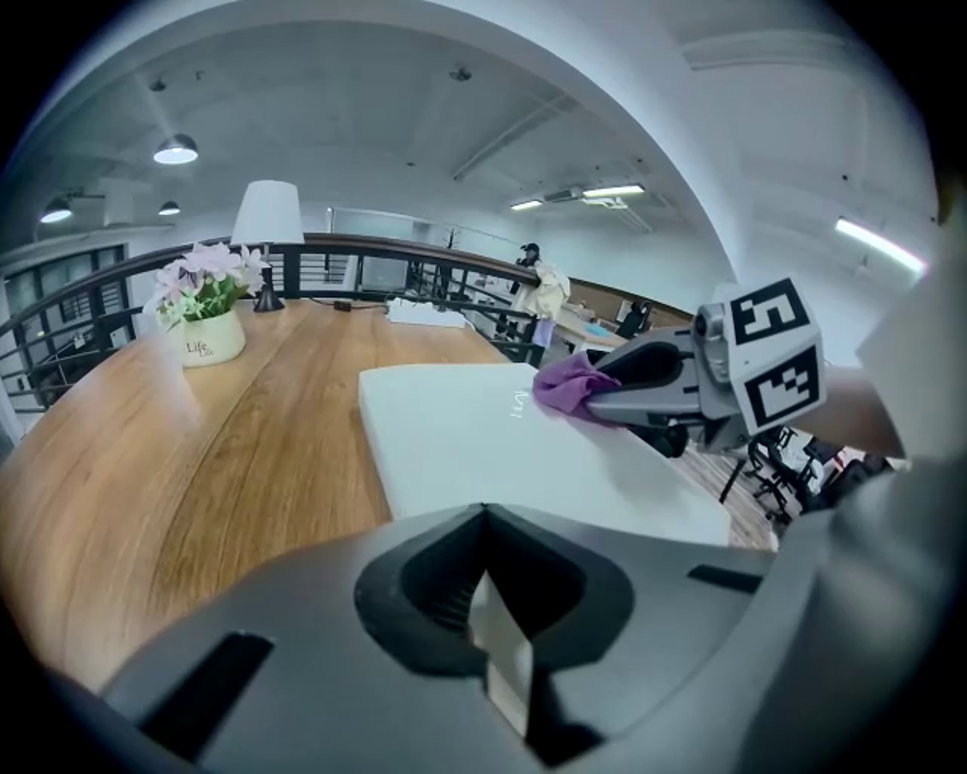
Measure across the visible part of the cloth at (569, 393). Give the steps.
Actual span: about 5.6 cm
Opposite edges: (560, 411), (588, 361)
Span in pixels = sqrt((588 - 560)^2 + (411 - 361)^2) = 57 px
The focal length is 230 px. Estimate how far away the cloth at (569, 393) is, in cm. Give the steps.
Depth = focal length * actual span / span in pixels = 230 * 5.6 / 57 = 22.6 cm
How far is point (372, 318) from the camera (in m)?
0.59
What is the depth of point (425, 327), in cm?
61.2
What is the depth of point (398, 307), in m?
0.64
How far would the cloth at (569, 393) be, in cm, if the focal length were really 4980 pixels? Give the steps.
Depth = focal length * actual span / span in pixels = 4980 * 5.6 / 57 = 489.3 cm
